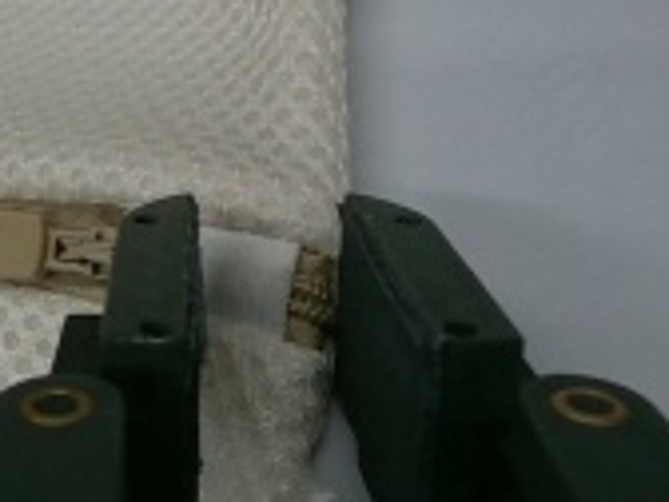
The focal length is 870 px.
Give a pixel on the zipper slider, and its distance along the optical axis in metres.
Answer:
[29,241], 0.110 metres

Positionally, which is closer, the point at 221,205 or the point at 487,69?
the point at 221,205

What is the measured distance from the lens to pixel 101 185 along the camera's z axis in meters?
0.114

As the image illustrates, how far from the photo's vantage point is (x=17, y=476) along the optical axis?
5.9 cm

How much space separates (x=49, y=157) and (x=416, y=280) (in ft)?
0.205

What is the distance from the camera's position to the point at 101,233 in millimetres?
109

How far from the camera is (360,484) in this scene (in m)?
0.094

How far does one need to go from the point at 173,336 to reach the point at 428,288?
0.077 feet

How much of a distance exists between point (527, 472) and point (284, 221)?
0.148ft

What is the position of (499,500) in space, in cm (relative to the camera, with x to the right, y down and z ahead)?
(1.4, 2.1, 7.8)

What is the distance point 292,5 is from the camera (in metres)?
0.127

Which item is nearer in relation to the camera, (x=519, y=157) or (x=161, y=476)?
(x=161, y=476)

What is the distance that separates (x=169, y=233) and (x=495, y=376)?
0.036m

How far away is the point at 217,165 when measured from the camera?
11.3 centimetres

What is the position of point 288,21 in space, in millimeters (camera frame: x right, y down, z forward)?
(-7, -33, 126)

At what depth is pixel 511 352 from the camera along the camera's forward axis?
7.4 centimetres

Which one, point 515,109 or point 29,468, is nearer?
point 29,468

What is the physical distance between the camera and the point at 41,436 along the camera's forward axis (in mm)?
63
